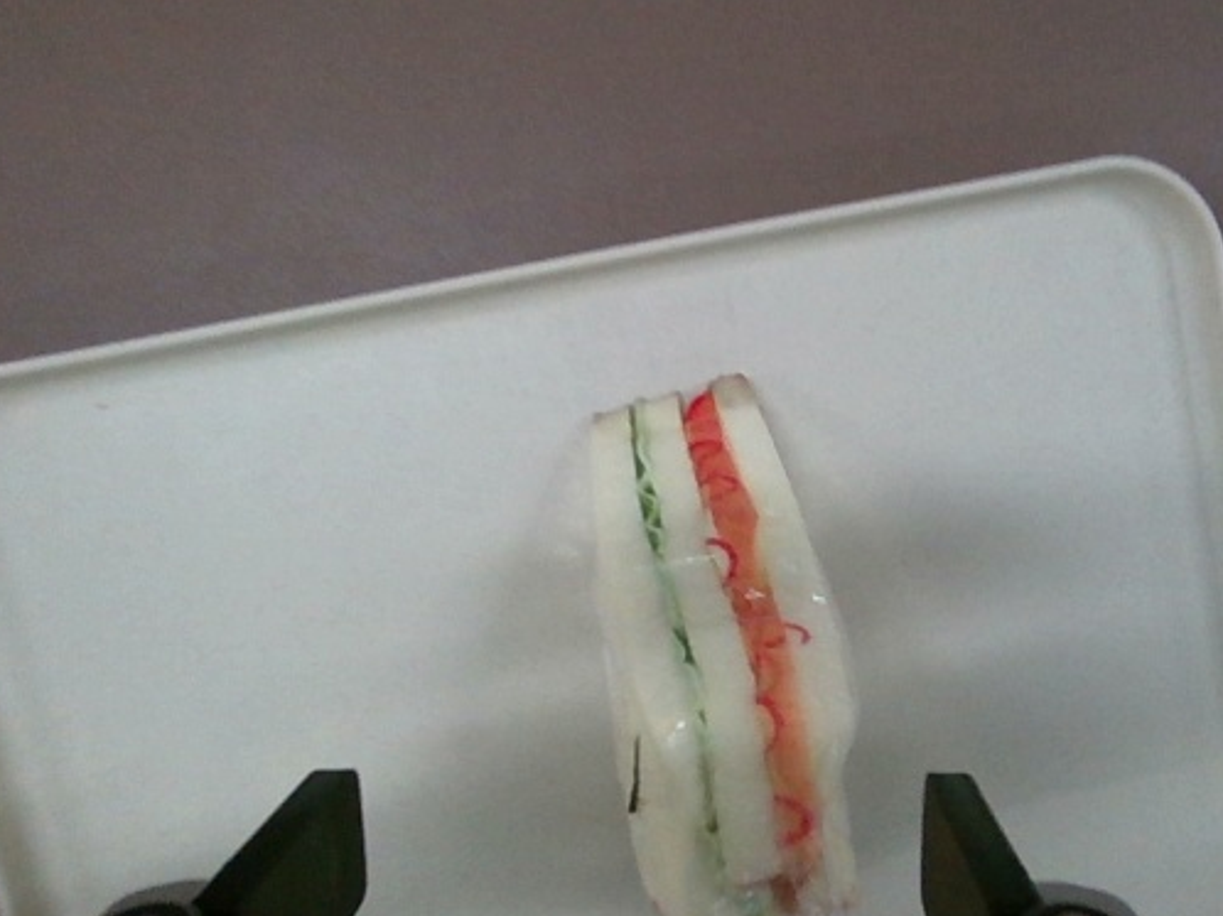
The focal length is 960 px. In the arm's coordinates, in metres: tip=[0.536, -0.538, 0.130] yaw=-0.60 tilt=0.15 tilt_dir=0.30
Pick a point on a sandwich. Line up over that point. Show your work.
Sandwich: pixel (720, 679)
Where the gripper would land: (645, 705)
Error right in the image ≈ 0.017 m
Error up in the image ≈ 0.005 m
Image right, in the arm's axes = (cos(yaw), sin(yaw)) = (cos(-0.60), sin(-0.60)) = (0.825, -0.565)
Image up, in the arm's axes = (-sin(yaw), cos(yaw)) = (0.565, 0.825)
Move = error right × image right + error up × image up = 0.017 × (0.825, -0.565) + 0.005 × (0.565, 0.825) = (0.017, -0.005) m
New position = tip + move = (0.536, -0.538) + (0.017, -0.005) = (0.553, -0.543) m
Distance to move = √(0.017² + (-0.005)²) = 0.018 m
Lined up to begin with (within 0.02 m)? 0.018 < 0.02, so yes
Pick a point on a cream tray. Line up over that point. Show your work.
Cream tray: pixel (298, 519)
Where the gripper would land: (645, 705)
Error right in the image ≈ -0.097 m
Error up in the image ≈ 0.038 m
Image right, in the arm's axes = (cos(yaw), sin(yaw)) = (cos(-0.60), sin(-0.60)) = (0.825, -0.565)
Image up, in the arm's axes = (-sin(yaw), cos(yaw)) = (0.565, 0.825)
Move = error right × image right + error up × image up = -0.097 × (0.825, -0.565) + 0.038 × (0.565, 0.825) = (-0.059, 0.086) m
New position = tip + move = (0.536, -0.538) + (-0.059, 0.086) = (0.477, -0.452) m
Distance to move = √((-0.059)² + 0.086²) = 0.104 m
Lined up to begin with (within 0.02 m)? 0.104 ≥ 0.02, so no
